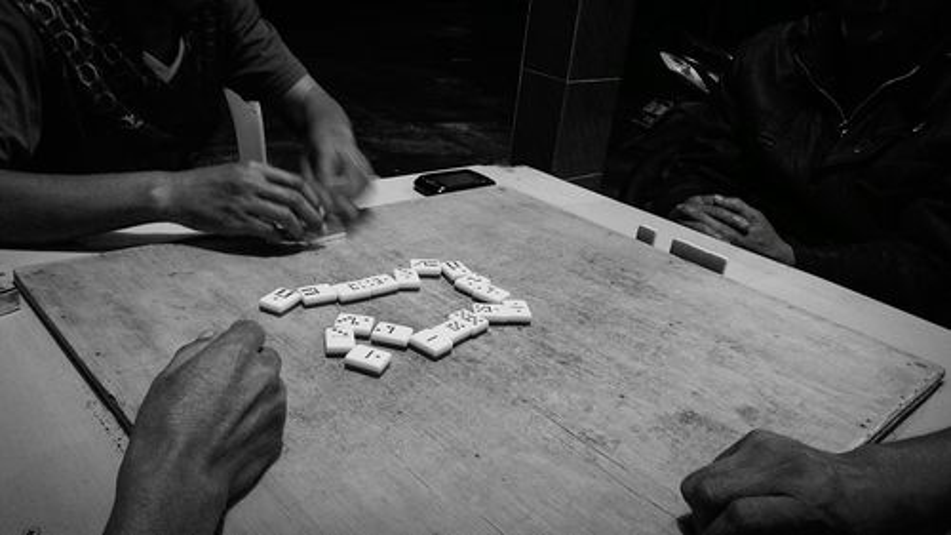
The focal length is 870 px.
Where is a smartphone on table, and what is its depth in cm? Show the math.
Location: (449, 181)
Opposite edges: (413, 185), (491, 179)
Size in pixels = √((491 - 413)² + (185 - 179)²) = 78 px
Actual size ≈ 12.0 cm
Distance from the camera = focal length × actual size / size in pixels = 870 × 12.0 / 78 = 133.8 cm
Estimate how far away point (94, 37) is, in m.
1.139
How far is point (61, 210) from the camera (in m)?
1.017
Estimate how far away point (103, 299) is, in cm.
93.0
